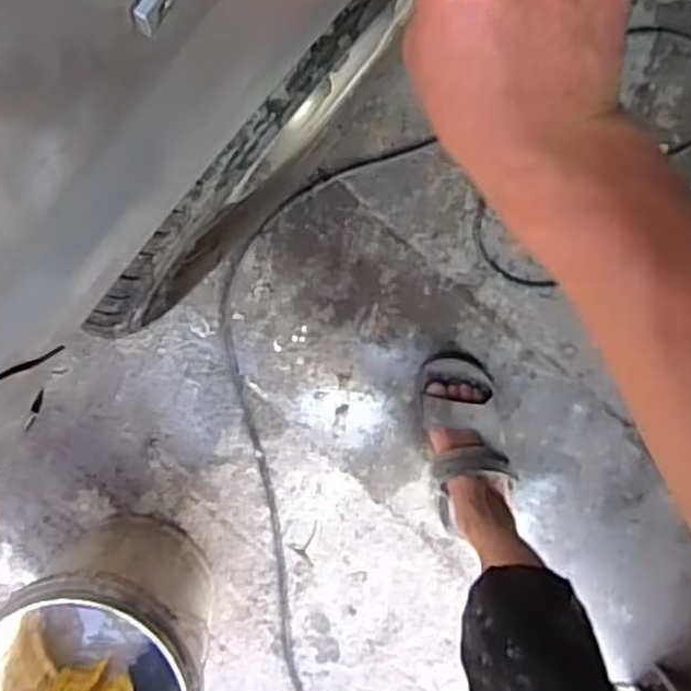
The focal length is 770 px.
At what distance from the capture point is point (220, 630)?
1109mm

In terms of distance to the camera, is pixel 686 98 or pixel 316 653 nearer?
pixel 686 98

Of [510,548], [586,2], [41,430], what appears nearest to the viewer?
[586,2]

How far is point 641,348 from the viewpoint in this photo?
11.19 inches

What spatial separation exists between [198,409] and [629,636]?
65.7cm

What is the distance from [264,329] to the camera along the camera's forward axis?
3.356ft

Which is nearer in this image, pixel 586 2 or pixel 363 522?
pixel 586 2

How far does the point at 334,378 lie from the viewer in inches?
40.89

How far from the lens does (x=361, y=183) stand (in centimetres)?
99.8

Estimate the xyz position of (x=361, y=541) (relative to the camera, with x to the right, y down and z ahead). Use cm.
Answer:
(1.8, 26.8, 108.5)

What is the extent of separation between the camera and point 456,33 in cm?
28.1

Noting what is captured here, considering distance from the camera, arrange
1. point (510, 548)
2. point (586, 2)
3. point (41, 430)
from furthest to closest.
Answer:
1. point (41, 430)
2. point (510, 548)
3. point (586, 2)

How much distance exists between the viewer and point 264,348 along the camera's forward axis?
102.7 centimetres

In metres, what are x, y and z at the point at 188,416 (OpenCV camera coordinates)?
(-0.218, 0.097, 1.053)

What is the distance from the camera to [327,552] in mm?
1091

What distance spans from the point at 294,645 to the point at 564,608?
1.623 ft

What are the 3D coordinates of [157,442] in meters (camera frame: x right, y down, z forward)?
(-0.261, 0.134, 1.055)

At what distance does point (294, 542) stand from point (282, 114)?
29.29 inches

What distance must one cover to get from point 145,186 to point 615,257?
0.183 m

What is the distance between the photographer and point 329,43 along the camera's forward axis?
17.82 inches

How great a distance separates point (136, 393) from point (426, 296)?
417 mm

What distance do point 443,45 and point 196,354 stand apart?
0.799m

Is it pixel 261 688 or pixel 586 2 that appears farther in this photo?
pixel 261 688
